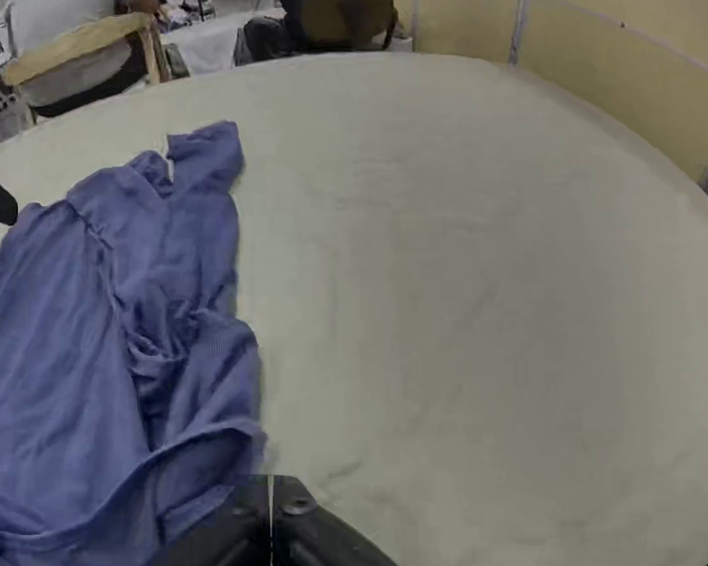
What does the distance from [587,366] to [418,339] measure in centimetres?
14.3

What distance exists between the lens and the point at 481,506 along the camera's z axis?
0.182 meters

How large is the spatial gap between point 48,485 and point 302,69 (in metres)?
0.900

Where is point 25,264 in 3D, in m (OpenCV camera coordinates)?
(-0.338, -0.030, 0.278)

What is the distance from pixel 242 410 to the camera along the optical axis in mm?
203

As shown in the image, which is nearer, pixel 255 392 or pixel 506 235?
pixel 255 392

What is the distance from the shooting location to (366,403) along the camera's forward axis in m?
0.224

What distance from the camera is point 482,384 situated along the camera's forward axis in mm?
239

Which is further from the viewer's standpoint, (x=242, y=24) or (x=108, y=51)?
(x=242, y=24)

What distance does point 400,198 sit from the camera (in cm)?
38.4

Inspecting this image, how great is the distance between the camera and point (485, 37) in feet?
4.993

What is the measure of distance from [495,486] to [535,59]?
1.682 metres

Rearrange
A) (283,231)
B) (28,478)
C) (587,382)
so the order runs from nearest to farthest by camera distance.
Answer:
1. (28,478)
2. (587,382)
3. (283,231)

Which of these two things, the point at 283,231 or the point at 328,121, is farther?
the point at 328,121

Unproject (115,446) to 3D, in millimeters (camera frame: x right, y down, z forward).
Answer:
(-143, 100, 176)

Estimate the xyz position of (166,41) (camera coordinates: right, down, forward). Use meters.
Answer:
(-0.893, -1.306, 1.493)

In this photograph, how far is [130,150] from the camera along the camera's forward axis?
0.486m

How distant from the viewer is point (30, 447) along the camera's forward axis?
161 mm

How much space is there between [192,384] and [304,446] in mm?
81

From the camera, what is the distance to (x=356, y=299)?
28.3 centimetres

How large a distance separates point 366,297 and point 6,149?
3.303ft

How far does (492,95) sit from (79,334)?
0.825 meters

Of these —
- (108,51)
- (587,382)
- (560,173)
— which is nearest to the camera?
(587,382)
